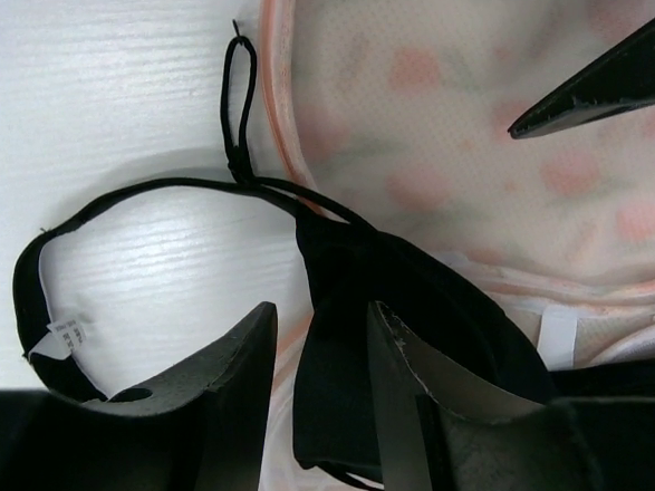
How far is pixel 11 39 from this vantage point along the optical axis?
148 millimetres

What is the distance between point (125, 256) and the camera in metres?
0.184

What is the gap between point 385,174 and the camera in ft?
0.605

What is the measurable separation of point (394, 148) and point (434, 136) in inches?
0.69

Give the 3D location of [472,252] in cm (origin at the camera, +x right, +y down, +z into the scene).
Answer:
(6.7, 0.3, 20.2)

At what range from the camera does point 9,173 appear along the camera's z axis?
165mm

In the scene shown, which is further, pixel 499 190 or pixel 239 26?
pixel 499 190

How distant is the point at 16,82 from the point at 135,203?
0.185 ft

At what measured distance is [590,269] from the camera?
0.214 metres

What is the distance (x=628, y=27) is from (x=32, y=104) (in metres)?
0.232

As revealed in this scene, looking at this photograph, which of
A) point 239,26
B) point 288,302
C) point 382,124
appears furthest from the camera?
point 288,302

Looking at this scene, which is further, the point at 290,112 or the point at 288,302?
the point at 288,302

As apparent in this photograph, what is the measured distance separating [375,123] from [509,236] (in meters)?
0.085

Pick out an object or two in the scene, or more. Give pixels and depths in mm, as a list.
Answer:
- strap [107,202]: 172 mm

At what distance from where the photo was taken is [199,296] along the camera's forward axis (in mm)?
196

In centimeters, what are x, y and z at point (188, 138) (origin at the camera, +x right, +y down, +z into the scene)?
(-5.4, -4.1, 16.8)

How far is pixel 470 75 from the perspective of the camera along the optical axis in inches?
6.82

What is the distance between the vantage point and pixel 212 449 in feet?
0.215
